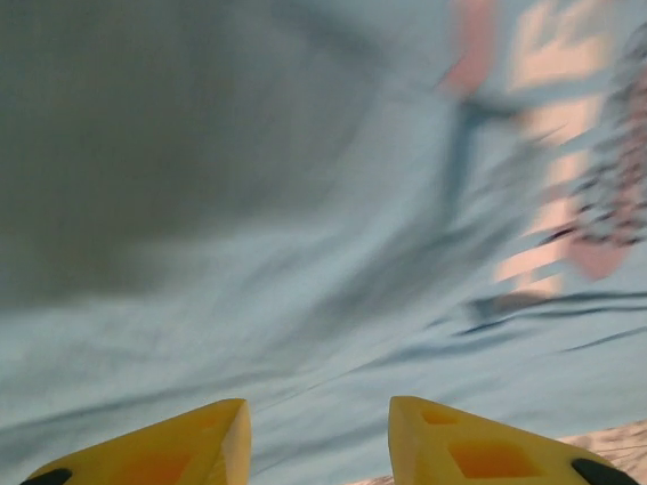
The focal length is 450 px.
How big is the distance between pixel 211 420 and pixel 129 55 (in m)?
0.078

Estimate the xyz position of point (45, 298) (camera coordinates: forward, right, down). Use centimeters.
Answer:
(10.9, -7.0, 1.4)

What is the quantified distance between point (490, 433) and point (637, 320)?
7.81 inches

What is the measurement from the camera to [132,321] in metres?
0.120

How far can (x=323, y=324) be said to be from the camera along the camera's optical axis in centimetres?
14.6

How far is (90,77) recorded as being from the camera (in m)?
0.095

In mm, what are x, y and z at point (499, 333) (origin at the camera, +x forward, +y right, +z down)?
(184, 73, 38)

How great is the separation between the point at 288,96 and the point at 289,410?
106mm

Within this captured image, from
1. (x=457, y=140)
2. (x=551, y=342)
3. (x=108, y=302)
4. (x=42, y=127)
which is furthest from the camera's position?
(x=551, y=342)

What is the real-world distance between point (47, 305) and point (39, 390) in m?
0.027

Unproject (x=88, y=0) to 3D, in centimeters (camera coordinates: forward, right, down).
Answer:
(9.0, -4.8, -4.9)

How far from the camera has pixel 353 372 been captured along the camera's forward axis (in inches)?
6.32

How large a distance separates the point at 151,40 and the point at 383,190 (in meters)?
0.073

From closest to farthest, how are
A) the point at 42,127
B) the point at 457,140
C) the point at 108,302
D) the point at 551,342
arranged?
the point at 42,127 < the point at 108,302 < the point at 457,140 < the point at 551,342

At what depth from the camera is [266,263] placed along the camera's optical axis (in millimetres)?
129

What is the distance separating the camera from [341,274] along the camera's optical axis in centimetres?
14.1

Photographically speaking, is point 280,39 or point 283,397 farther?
point 283,397

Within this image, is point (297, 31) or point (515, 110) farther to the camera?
point (515, 110)

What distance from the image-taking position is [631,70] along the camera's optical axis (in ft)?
0.504

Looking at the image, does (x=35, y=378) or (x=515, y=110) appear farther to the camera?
(x=515, y=110)

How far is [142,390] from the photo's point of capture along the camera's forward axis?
0.130m

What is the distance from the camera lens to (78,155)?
9.9cm
